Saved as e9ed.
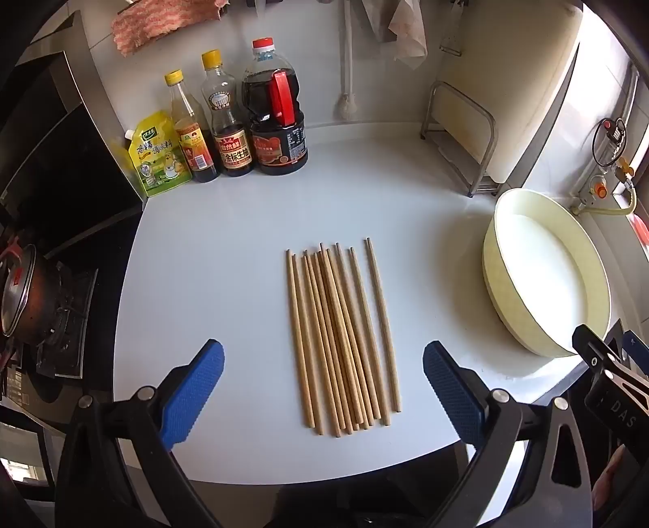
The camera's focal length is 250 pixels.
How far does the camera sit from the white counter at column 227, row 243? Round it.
Approx. 37 cm.
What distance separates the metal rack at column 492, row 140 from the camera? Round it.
Approx. 29 cm.
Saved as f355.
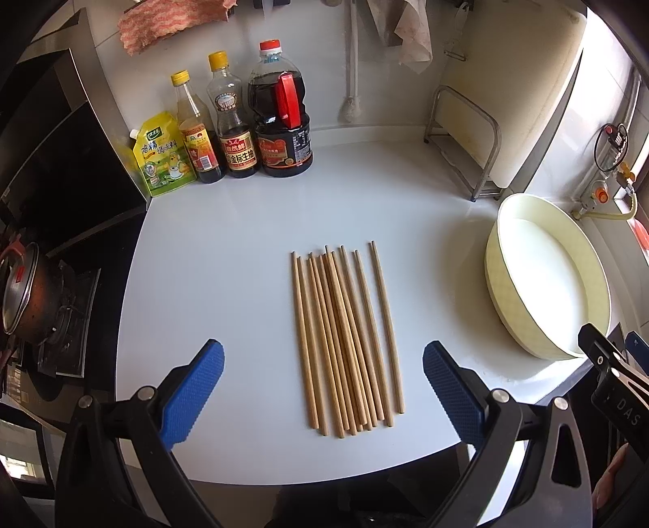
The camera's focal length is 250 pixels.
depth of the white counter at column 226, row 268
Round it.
Approx. 35 cm.
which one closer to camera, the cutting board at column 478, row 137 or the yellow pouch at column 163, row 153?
The cutting board.
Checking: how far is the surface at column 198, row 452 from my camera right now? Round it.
Approx. 22 cm.
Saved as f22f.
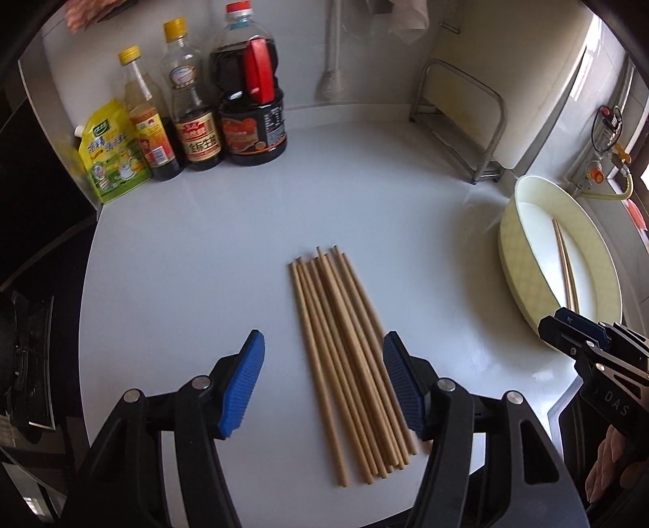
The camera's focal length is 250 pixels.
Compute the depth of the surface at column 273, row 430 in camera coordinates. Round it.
Approx. 19 cm.
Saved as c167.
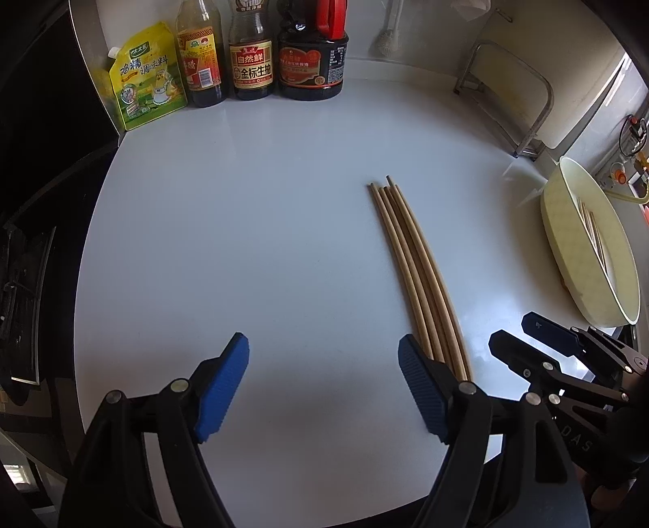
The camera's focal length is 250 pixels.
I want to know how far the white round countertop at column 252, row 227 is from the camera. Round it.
Approx. 21 cm.
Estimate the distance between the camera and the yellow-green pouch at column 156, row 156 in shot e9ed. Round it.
Approx. 40 cm.
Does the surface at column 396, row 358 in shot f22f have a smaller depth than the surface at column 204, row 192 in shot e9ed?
Yes.
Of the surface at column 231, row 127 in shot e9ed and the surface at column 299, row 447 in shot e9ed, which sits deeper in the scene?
The surface at column 231, row 127 in shot e9ed.
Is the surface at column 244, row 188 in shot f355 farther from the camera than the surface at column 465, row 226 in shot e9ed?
Yes.
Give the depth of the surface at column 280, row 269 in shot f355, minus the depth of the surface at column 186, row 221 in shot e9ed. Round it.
-6 cm.
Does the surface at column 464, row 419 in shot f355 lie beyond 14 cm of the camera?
No.
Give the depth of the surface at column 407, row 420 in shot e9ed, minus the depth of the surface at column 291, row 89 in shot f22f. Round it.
-11 cm.
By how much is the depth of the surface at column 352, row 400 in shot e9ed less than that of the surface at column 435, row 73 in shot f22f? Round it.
7 cm.
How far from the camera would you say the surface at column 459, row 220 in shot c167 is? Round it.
Approx. 24 cm.
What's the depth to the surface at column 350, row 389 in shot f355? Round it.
Approx. 26 cm.
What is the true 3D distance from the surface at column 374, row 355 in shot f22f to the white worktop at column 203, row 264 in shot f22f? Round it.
Approx. 22 cm.
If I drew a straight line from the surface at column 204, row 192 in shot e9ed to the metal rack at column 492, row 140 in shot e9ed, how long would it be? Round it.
Approx. 53 cm.
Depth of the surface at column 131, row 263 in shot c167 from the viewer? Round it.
Approx. 19 cm.
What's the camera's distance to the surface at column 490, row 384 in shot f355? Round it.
Approx. 25 cm.
